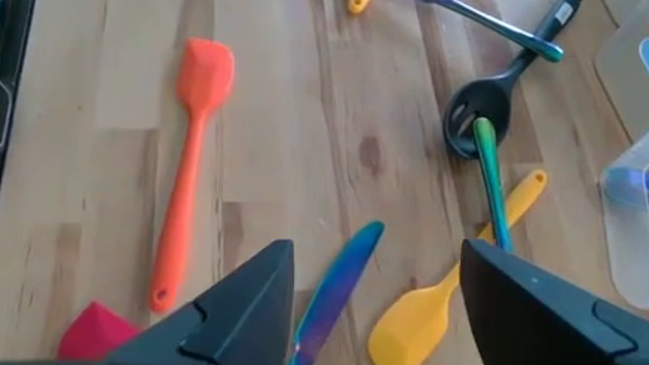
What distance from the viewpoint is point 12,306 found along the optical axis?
285 millimetres

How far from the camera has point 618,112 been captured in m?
0.434

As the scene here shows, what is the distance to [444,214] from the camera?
1.184 feet

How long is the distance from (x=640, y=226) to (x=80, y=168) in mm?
406

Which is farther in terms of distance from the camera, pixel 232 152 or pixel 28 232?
pixel 232 152

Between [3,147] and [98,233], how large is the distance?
0.082 m

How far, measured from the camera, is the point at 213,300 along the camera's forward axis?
7.4cm

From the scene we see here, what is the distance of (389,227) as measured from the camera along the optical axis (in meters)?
0.349

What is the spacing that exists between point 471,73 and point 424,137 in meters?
0.087

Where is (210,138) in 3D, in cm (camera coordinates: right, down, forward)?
(-8.2, -3.2, 35.0)

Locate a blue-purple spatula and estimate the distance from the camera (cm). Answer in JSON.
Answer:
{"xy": [330, 296], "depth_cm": 31.8}

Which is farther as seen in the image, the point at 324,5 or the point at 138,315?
the point at 324,5

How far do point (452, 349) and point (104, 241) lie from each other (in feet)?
0.779

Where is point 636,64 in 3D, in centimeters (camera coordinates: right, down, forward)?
(27.5, -10.4, 41.1)

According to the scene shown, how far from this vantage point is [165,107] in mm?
353

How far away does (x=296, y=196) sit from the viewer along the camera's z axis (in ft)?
1.132

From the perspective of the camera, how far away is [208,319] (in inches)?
2.69

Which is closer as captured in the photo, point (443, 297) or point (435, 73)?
point (443, 297)
